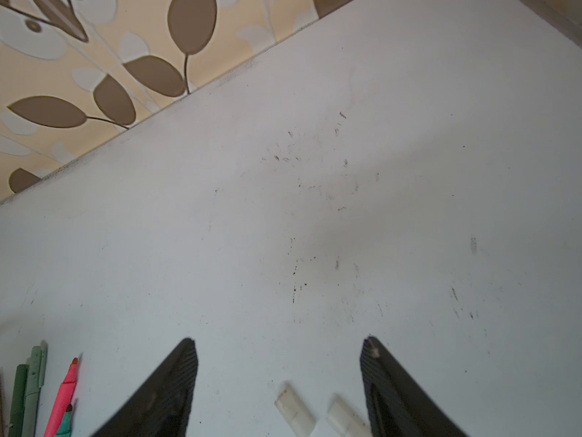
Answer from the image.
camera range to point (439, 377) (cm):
19.8
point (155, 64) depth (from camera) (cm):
42.0
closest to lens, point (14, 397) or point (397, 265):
point (397, 265)
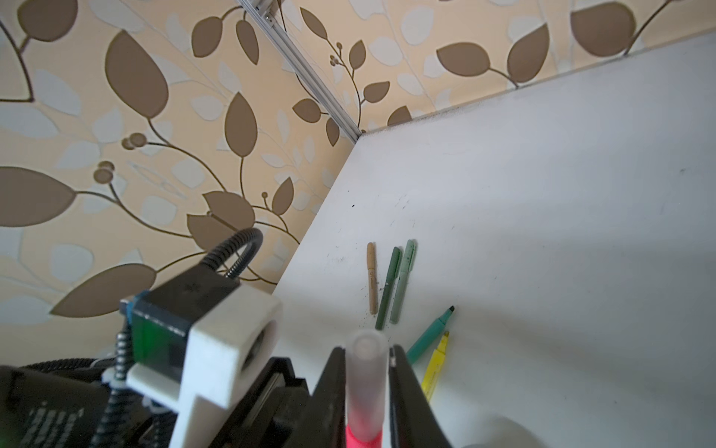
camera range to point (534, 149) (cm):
40.9
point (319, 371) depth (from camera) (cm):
43.0
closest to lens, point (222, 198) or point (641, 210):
point (641, 210)
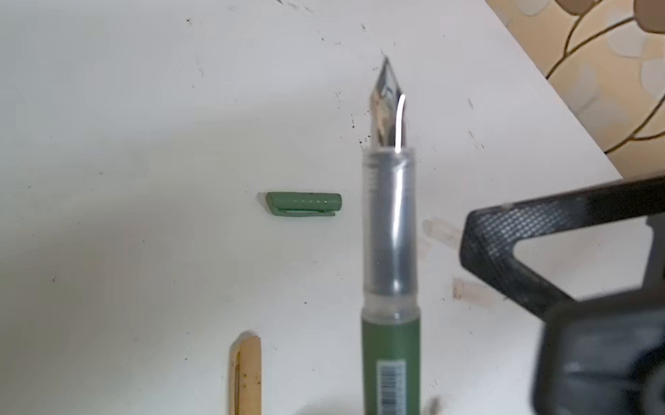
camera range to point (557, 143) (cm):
53.5
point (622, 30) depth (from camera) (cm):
56.1
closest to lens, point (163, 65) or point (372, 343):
point (372, 343)
